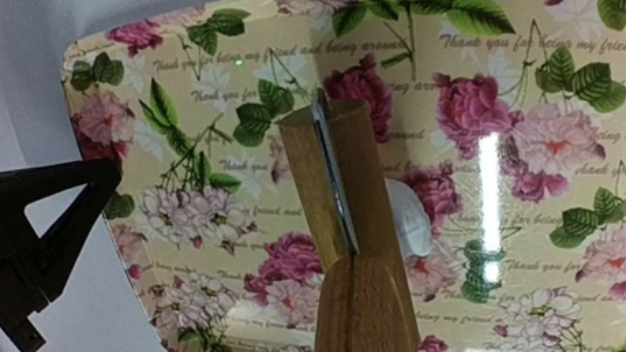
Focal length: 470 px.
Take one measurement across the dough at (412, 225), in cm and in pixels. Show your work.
Actual size ~ 3.5 cm
Edge pixels: (403, 182), (420, 257)
Apparent size = sqrt((420 - 403)**2 + (257 - 182)**2) = 77 px
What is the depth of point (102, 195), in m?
0.228
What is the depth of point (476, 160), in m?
0.188
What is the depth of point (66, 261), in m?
0.206
